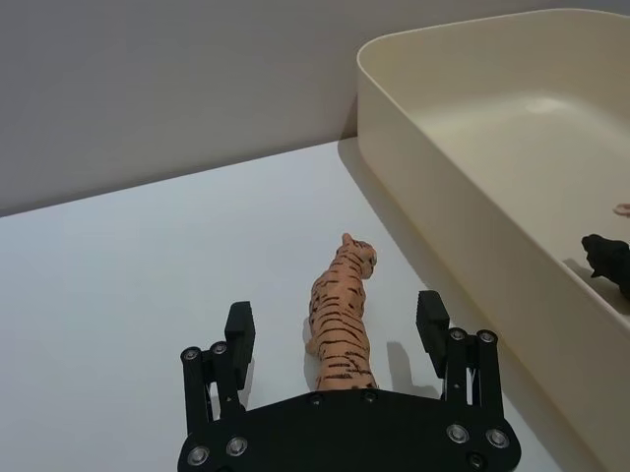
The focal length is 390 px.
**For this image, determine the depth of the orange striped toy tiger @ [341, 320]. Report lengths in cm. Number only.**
16.4

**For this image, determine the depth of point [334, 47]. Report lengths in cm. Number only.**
27.3

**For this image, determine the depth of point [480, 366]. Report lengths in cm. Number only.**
14.4

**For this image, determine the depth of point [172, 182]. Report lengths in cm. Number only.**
28.1

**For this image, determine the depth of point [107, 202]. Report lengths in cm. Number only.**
25.8

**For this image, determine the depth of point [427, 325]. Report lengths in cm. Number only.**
16.4

